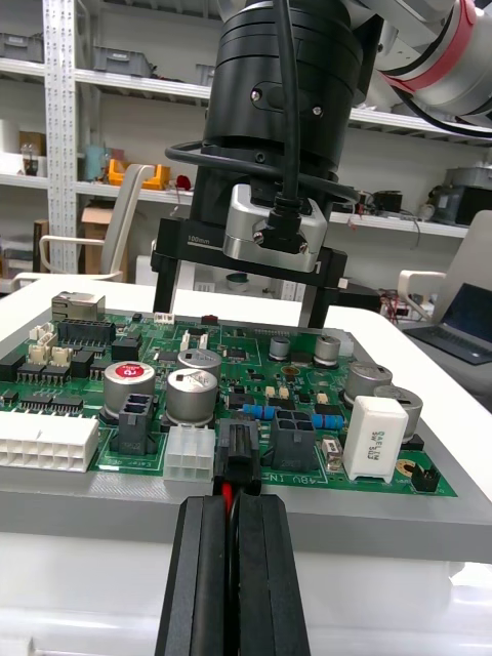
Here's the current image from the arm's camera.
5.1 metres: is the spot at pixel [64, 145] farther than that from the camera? Nope
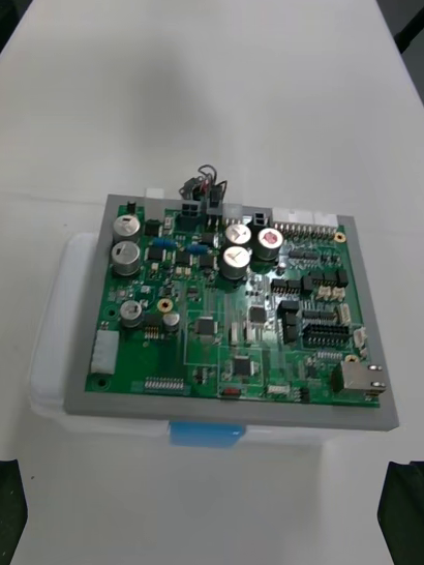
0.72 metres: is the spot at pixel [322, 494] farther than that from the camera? Nope
